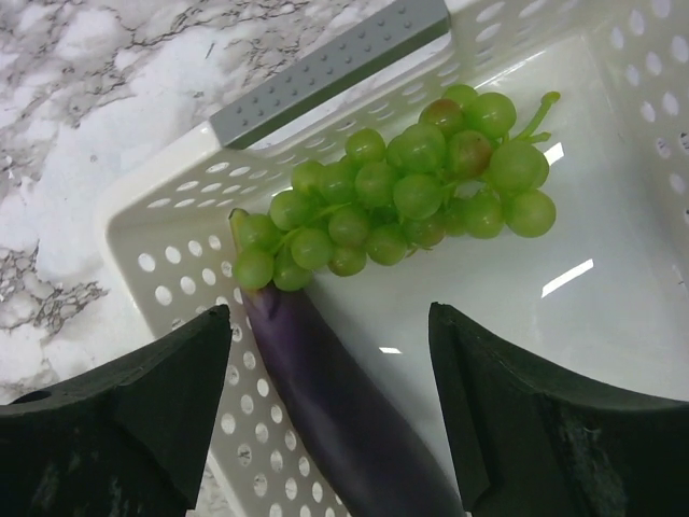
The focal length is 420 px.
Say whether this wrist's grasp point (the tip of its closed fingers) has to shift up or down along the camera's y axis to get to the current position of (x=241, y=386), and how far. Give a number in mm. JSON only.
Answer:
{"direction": "down", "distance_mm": 36}

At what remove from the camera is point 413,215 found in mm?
166

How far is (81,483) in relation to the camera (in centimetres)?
6.6

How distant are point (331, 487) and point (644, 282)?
17.2 centimetres

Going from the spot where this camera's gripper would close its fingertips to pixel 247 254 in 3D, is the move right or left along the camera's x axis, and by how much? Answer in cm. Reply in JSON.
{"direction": "left", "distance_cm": 3.9}

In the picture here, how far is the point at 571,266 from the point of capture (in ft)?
0.635

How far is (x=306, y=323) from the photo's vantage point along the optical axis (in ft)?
0.654

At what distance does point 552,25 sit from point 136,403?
7.50 inches

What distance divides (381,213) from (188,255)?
0.285 feet

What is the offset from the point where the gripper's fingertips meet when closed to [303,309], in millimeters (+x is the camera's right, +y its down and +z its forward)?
(-16, 3, 53)

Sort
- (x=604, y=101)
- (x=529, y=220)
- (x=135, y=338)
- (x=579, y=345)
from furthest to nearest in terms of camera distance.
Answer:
(x=135, y=338) > (x=579, y=345) > (x=604, y=101) > (x=529, y=220)

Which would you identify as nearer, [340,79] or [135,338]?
[340,79]

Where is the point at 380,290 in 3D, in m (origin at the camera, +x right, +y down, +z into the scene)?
(0.017, 0.015, 0.218)

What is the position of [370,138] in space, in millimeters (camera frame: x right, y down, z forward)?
(10, -52, 177)

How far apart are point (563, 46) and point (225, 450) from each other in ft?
0.718

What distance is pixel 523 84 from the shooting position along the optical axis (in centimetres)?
18.4

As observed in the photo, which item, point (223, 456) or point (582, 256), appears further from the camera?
point (582, 256)

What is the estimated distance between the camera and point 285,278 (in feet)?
0.631

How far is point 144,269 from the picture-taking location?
16.5 cm

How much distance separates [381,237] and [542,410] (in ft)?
0.402

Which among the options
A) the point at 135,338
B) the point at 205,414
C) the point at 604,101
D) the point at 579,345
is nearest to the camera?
the point at 205,414

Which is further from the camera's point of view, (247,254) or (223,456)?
(247,254)

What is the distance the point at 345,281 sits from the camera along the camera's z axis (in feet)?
0.726

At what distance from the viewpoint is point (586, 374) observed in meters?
0.201

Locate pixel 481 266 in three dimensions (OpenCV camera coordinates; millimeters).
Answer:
(65, 2, 204)

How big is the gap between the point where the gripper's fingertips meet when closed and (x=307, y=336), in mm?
52

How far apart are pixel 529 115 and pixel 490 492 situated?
157 millimetres
